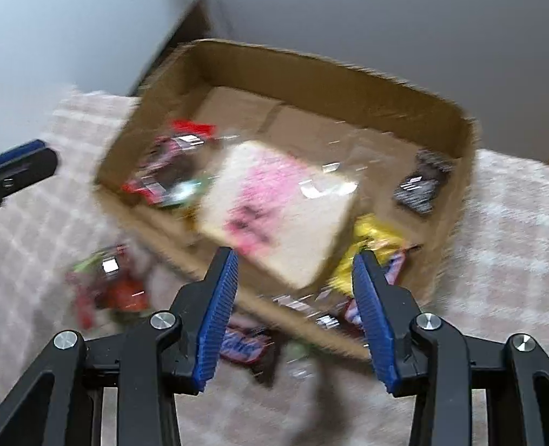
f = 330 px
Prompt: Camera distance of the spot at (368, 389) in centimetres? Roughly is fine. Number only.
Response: 20

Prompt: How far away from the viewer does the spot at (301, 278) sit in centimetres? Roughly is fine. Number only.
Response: 20

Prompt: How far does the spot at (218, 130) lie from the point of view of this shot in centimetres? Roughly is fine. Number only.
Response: 30

